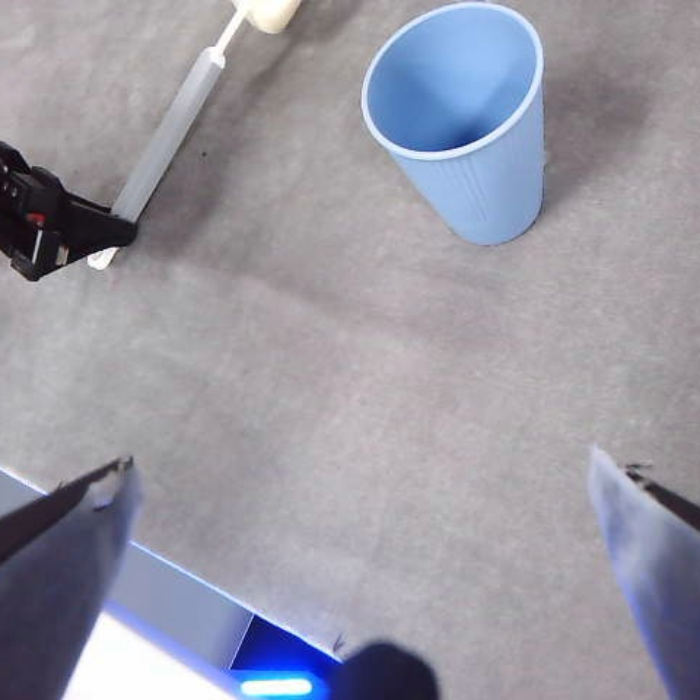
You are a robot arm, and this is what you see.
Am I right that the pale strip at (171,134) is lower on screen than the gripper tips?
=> No
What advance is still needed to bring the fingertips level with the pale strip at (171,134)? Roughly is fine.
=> 0.41 meters
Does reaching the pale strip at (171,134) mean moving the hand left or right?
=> Left
